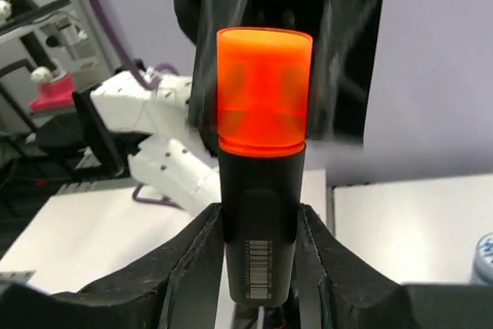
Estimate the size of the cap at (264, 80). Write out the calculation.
True span ≈ 3.5 cm
Endpoints: (264, 29), (264, 156)
Apparent span = 156 − 29 = 127 px
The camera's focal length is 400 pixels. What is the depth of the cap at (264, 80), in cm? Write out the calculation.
Distance = focal length × true span / apparent span = 400 × 3.5 / 127 = 11.0 cm
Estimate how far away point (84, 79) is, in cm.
95.6
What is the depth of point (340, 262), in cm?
9.0
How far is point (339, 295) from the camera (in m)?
0.067
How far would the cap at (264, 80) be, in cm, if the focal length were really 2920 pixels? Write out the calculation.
Distance = focal length × true span / apparent span = 2920 × 3.5 / 127 = 80.5 cm
